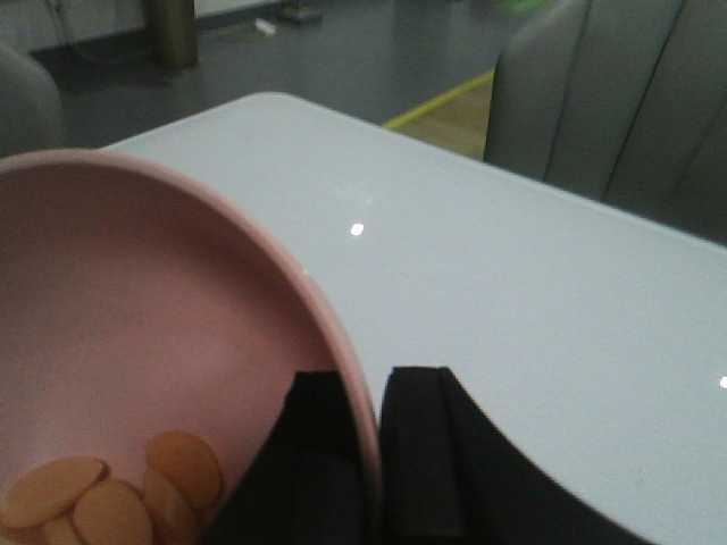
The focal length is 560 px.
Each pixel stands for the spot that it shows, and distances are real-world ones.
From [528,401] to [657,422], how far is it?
0.268 feet

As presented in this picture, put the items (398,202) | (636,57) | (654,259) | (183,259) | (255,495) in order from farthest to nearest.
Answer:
1. (636,57)
2. (398,202)
3. (654,259)
4. (183,259)
5. (255,495)

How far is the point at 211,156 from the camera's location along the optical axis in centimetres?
65.2

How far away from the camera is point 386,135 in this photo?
28.10 inches

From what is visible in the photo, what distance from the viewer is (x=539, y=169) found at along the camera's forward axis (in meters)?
1.05

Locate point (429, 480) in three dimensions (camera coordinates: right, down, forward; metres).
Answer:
(0.011, 0.034, 0.086)

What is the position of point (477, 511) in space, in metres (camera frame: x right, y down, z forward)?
(0.016, 0.034, 0.076)

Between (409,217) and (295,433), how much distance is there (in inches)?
18.69

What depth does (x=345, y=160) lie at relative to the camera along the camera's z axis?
65.7cm

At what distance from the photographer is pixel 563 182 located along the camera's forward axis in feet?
3.44

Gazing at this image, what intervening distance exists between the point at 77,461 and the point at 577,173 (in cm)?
102.2

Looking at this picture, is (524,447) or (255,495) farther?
(524,447)

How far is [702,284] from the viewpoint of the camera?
49.2 centimetres

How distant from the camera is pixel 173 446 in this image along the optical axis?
158 mm

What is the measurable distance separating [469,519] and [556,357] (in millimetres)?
360

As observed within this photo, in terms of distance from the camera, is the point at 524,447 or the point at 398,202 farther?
the point at 398,202

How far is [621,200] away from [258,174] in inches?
27.41

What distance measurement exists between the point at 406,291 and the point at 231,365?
32.1 centimetres

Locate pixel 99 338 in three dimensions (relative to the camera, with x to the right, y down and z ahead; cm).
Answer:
(-7.2, 2.2, 15.6)

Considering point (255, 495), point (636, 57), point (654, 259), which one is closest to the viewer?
point (255, 495)

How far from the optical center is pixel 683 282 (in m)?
0.49

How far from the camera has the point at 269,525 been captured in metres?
0.07

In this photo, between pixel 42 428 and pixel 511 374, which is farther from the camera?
pixel 511 374
